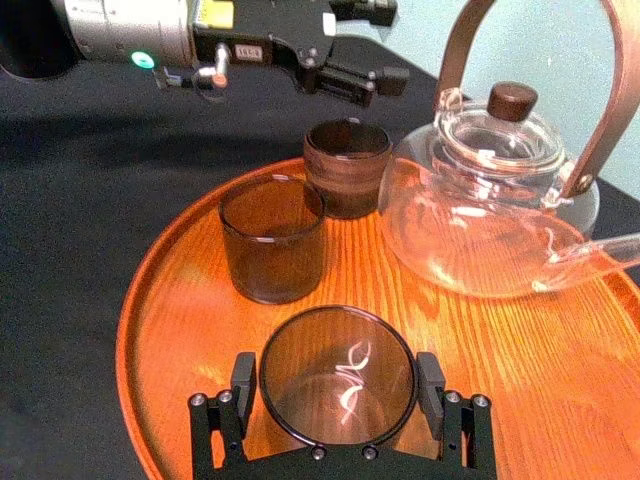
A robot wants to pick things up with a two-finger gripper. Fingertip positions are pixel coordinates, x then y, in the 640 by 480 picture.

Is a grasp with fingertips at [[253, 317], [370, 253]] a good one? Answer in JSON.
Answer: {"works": false, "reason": "slips"}

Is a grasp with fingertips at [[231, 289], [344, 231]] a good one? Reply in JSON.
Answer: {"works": true}

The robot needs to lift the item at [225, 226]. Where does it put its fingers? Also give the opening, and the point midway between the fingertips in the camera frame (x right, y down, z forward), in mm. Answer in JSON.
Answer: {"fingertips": [[209, 245], [340, 234]], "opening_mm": 87, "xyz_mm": [-31, -4, 262]}

